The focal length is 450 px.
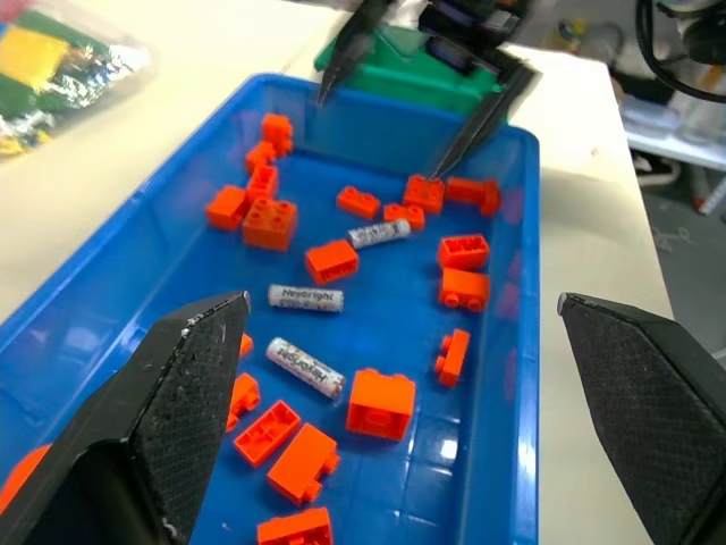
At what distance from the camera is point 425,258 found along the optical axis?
322 millimetres

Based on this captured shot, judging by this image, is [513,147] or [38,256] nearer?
[38,256]

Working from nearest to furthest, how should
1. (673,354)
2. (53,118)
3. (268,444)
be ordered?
(673,354)
(268,444)
(53,118)

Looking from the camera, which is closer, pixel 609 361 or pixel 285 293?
pixel 609 361

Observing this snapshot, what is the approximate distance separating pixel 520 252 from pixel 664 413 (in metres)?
0.203

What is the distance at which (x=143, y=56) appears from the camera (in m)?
0.453

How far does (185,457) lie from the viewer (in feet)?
0.225

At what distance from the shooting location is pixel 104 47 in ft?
1.442

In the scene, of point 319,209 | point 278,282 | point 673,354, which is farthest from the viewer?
point 319,209

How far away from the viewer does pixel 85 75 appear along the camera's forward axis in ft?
1.379

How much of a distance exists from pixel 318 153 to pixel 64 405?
26.6 cm

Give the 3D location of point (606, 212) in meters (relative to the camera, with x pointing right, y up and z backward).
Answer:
(0.218, 0.054, -0.402)

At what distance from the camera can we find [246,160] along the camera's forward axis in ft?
1.184

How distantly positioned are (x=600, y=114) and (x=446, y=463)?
1.647 ft

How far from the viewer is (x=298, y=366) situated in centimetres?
24.5

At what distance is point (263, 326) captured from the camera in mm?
273

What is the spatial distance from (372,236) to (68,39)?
0.358 metres

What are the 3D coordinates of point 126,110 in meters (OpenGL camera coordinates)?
(-0.234, 0.162, -0.448)

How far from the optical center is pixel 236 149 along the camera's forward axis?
0.348 metres

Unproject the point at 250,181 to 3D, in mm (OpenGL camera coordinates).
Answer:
(-81, 67, -330)

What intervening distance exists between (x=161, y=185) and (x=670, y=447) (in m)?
0.270

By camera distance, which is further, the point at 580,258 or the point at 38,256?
the point at 580,258

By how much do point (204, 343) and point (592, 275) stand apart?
0.327m
